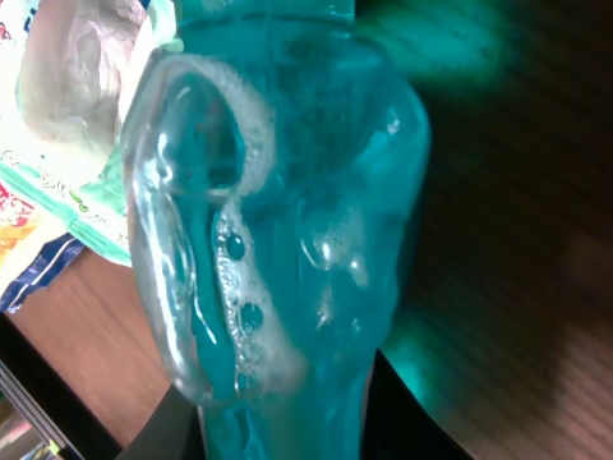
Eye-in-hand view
Q1. What's the distance to the spot at column 97, row 82 from the camera position? Give it in cm. Round it. Leave out the unit.
A1. 10

Q2. What's the depth to the spot at column 612, row 173? Give it in cm. Round it. Leave out the unit.
A2. 7

Q3. Straight-line distance, the spot at column 416, row 114 to the spot at column 612, row 173? Give it in cm. Round it. Leave out the unit.
A3. 4

Q4. Who's farther from the camera here, the spot at column 416, row 114 or the spot at column 599, row 398?
A4. spot at column 599, row 398

Q5. Could you estimate how far the spot at column 64, row 369 is from the camera? Give it in cm. Round it. Leave out the unit.
A5. 26

Q6. how far away is the spot at column 64, row 369 from the spot at column 599, row 398
Give it in cm. Round it. Leave out the unit.
A6. 28

Q7. what is distance of the spot at column 372, row 197 to the camera
Give it in cm. Round it. Leave out the unit.
A7. 6

Q8. How far is the spot at column 346, row 185 from me, looking through this camera? Give it in cm. Round it. Leave out the unit.
A8. 6

